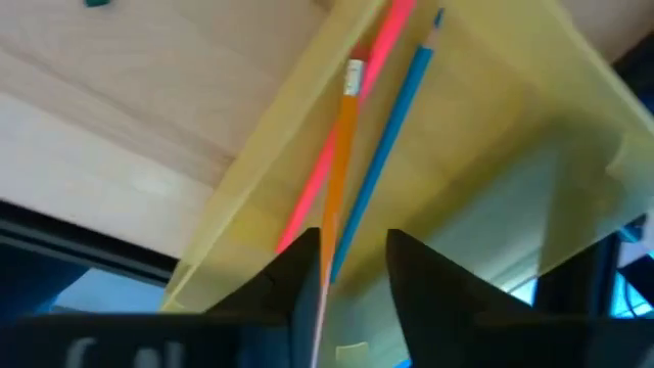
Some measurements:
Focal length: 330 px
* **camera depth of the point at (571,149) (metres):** 0.144
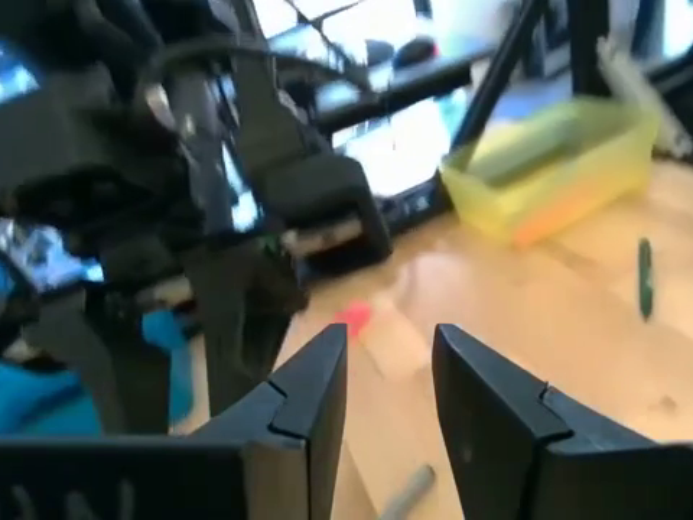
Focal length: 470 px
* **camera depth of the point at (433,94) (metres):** 0.846
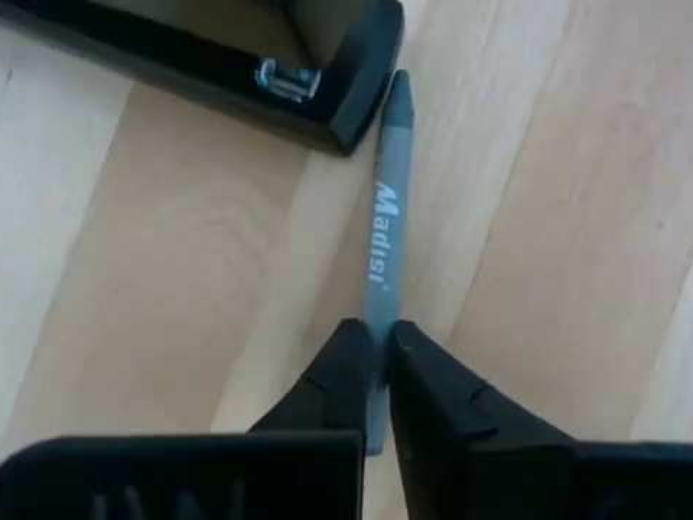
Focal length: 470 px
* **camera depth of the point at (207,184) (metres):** 0.108
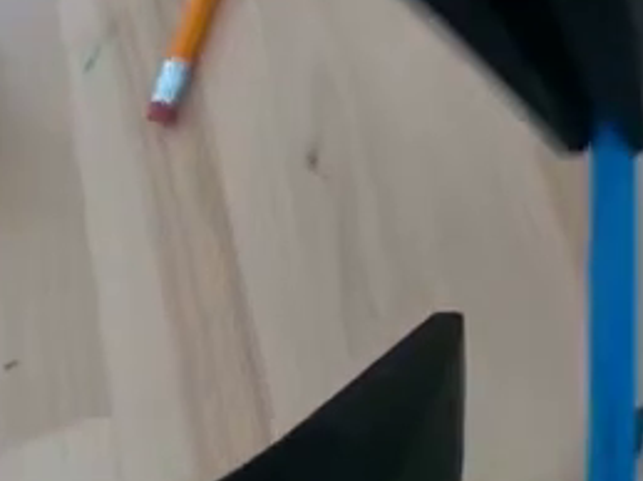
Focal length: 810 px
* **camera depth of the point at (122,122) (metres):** 0.280
